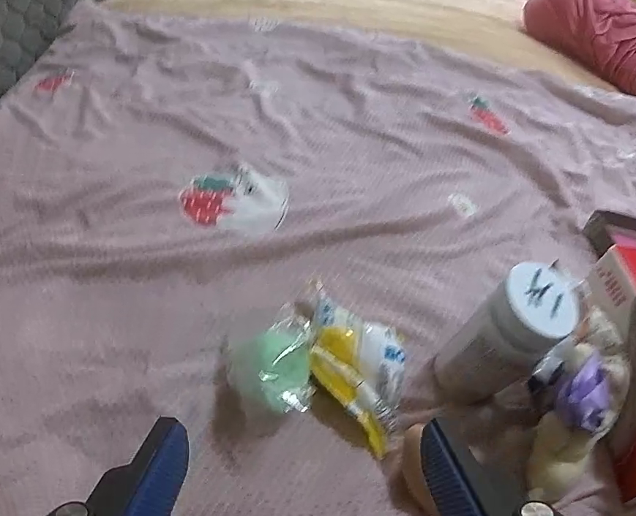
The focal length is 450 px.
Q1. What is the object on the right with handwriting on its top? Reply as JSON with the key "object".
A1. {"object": "white container with a lid"}

Q2. I need to know which of the white-lidded jar at (x=508, y=332) and the point at (x=499, y=403) is farther from the camera.
A2. The point at (x=499, y=403).

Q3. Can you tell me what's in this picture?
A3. Two gripper fingers reach over a pinkish cloth with a printed pattern, where a green item in clear plastic, a yellow and white wrapper, a white container and a few other small things are lying.

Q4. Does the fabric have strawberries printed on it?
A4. Yes, it does.

Q5. What's the length of the vector from the point at (x=576, y=400) to the white-lidded jar at (x=508, y=332)? Roughly is fine.
A5. Approx. 5 cm.

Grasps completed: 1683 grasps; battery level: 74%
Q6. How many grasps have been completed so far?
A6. So far, 1683 grasps have been completed.

